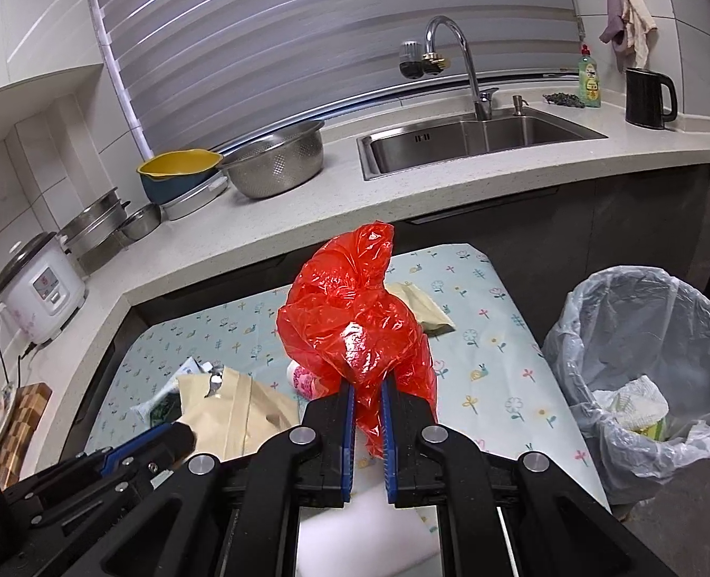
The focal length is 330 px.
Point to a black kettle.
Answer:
(649,97)

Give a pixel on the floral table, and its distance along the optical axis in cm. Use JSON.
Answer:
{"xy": [498, 358], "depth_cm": 29.7}

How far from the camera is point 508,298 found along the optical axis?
1.171 feet

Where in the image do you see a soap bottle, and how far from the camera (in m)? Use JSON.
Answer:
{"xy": [589, 77], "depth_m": 0.674}

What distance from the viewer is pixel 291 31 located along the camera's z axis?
775 millimetres

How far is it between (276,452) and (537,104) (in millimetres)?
1189

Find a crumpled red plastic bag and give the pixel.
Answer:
[354,322]

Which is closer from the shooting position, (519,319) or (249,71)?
(519,319)

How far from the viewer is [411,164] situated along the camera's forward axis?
0.928 m

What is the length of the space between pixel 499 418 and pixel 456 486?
0.227 metres

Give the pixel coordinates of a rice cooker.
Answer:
(40,290)

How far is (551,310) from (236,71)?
1151 mm

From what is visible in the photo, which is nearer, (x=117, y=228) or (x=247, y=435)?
(x=247, y=435)

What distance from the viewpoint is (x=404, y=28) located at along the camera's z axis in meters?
0.782

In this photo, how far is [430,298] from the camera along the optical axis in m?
0.369

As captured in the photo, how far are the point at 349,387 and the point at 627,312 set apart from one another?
0.435m

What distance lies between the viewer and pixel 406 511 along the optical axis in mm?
206

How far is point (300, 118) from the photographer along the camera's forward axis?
950 mm

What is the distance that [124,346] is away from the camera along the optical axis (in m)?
0.555

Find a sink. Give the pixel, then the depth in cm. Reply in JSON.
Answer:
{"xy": [478, 136], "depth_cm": 85.8}

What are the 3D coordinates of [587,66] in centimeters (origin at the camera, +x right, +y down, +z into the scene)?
(72.8, -71.4, 65.8)

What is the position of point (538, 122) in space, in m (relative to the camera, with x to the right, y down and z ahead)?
(0.522, -0.482, 0.746)
